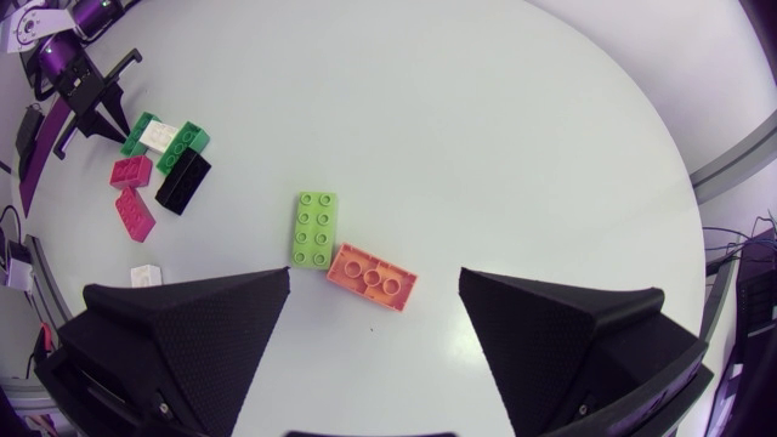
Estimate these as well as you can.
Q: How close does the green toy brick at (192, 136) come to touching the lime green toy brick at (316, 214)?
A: 134mm
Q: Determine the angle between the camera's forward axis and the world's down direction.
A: 16°
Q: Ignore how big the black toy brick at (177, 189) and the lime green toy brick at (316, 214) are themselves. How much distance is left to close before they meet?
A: 112mm
